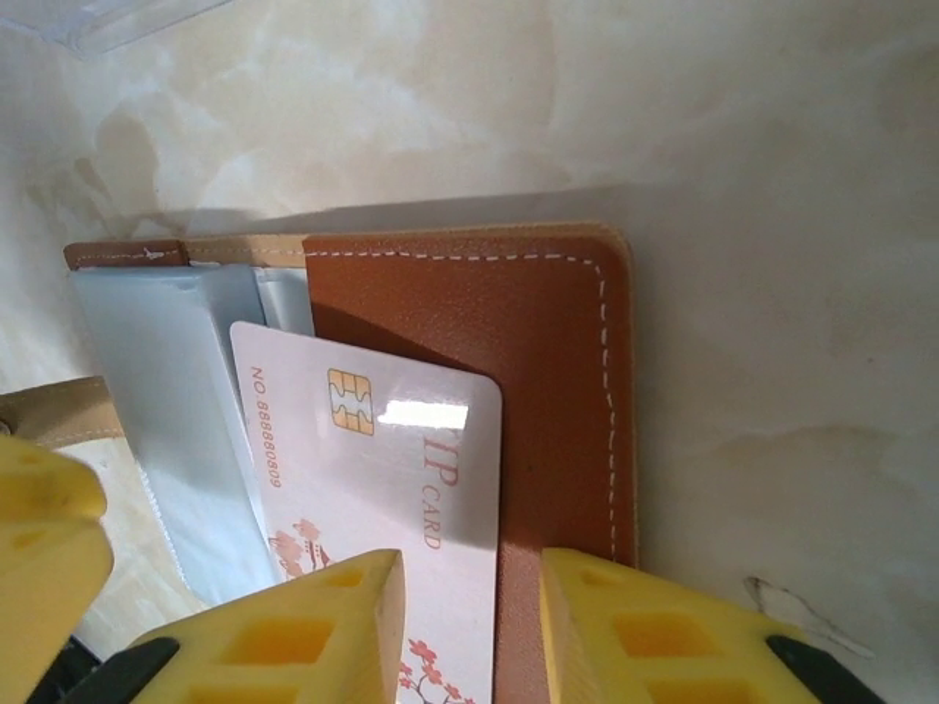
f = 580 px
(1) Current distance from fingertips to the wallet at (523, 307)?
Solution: 4.6 cm
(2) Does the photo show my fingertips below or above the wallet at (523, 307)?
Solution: below
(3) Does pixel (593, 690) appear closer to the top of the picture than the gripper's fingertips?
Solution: no
